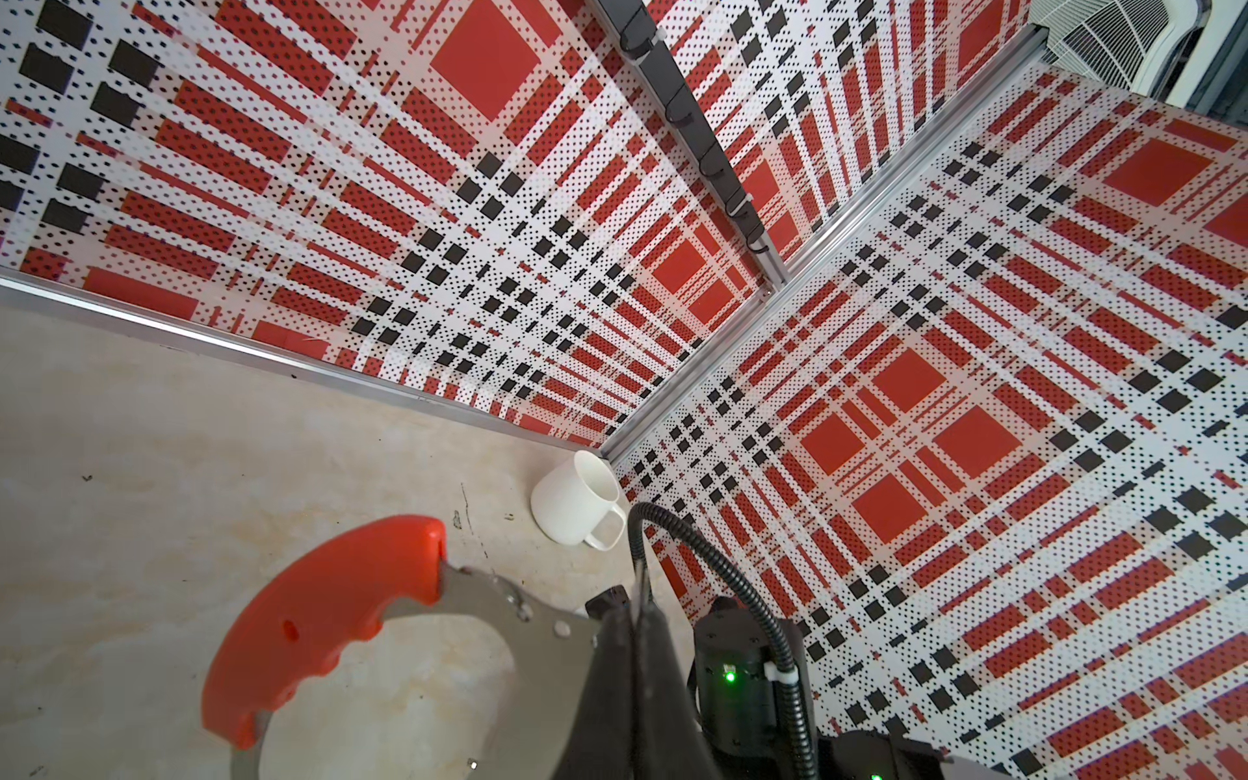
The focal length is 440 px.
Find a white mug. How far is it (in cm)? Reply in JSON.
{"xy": [574, 502], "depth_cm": 54.6}
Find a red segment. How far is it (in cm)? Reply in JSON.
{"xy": [487, 60], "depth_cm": 38.8}
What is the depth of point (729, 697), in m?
0.263
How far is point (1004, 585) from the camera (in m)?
0.544
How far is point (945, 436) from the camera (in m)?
0.615
